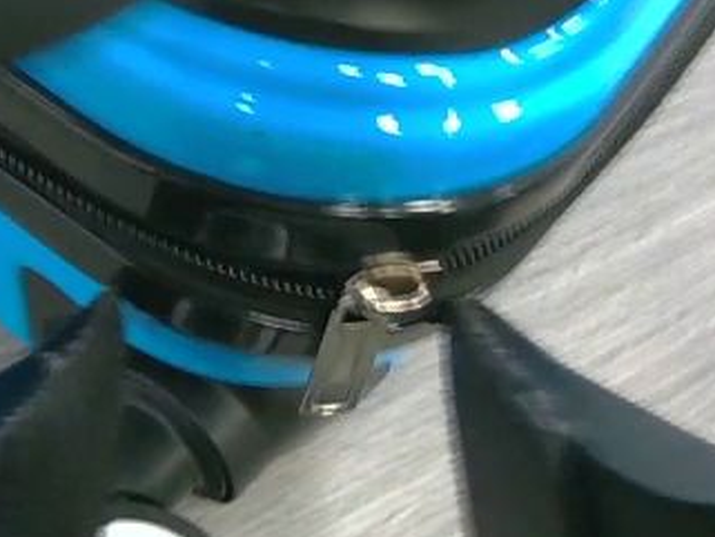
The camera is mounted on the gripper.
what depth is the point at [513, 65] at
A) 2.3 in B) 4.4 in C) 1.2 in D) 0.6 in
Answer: B) 4.4 in
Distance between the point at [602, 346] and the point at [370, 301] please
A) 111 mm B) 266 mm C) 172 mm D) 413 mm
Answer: C) 172 mm
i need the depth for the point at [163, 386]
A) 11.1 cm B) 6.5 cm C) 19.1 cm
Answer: C) 19.1 cm
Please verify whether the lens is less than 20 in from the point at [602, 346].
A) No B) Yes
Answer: B) Yes
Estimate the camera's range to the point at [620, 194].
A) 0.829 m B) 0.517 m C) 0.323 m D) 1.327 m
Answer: C) 0.323 m
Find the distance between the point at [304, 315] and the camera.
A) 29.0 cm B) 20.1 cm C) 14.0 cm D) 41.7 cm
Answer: C) 14.0 cm
